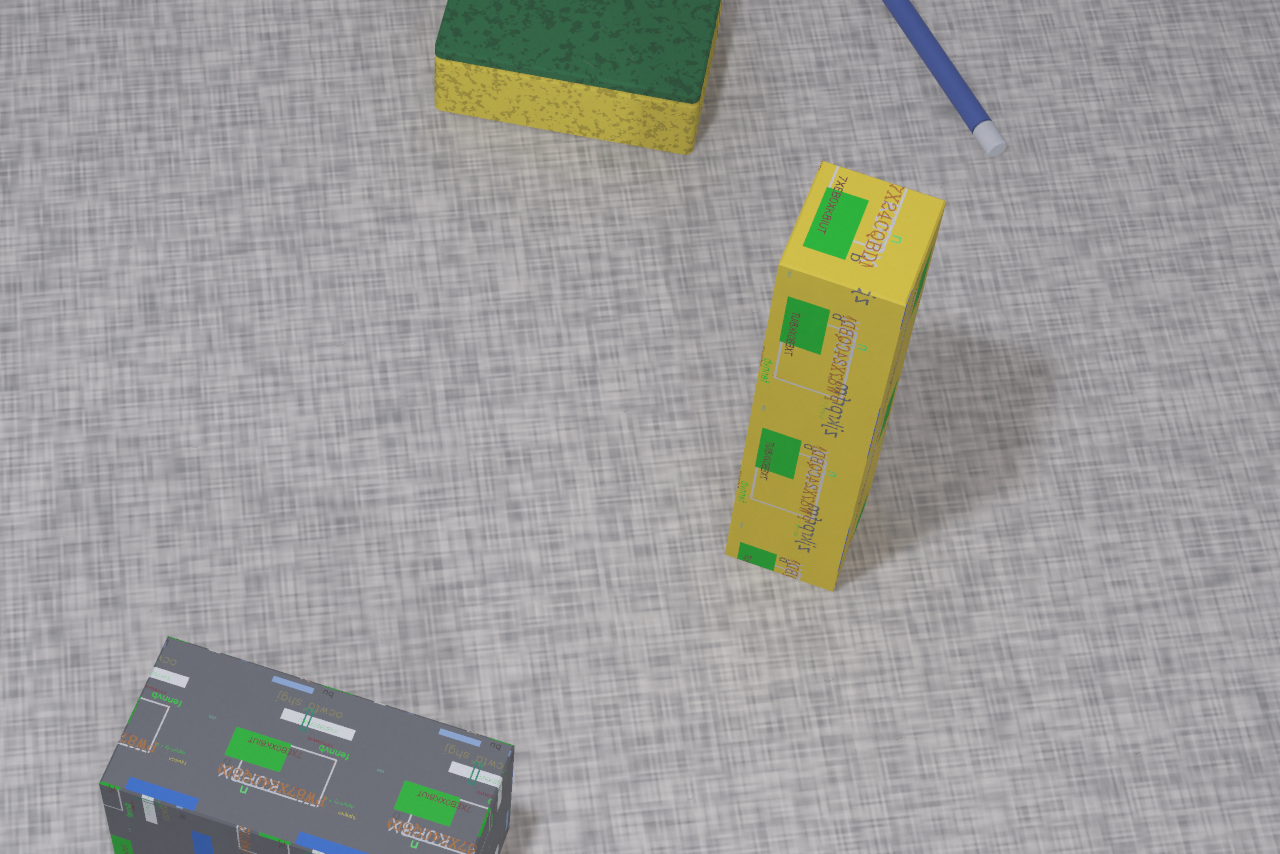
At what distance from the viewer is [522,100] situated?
1159 millimetres

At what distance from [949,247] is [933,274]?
0.053ft

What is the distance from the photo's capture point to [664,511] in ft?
3.536

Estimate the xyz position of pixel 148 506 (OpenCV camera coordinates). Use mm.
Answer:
(-189, 31, 1063)

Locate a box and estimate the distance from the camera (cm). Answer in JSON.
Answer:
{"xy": [830, 371], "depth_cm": 94.6}

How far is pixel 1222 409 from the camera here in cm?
112.1

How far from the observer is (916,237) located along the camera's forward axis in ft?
3.008

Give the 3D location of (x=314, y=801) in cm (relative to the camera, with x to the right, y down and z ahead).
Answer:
(-10.9, 12.5, 92.7)

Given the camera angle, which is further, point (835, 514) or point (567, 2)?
point (567, 2)

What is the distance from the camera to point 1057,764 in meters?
1.030

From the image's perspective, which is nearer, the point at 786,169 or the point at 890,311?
the point at 890,311

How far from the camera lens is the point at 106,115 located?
116.4 centimetres

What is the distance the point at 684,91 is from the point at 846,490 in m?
0.219

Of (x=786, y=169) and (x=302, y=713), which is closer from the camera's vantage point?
(x=302, y=713)

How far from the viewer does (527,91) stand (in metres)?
1.154

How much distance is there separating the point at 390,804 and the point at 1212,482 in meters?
0.372

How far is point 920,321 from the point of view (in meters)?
1.135

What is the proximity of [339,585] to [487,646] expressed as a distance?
6.2 cm
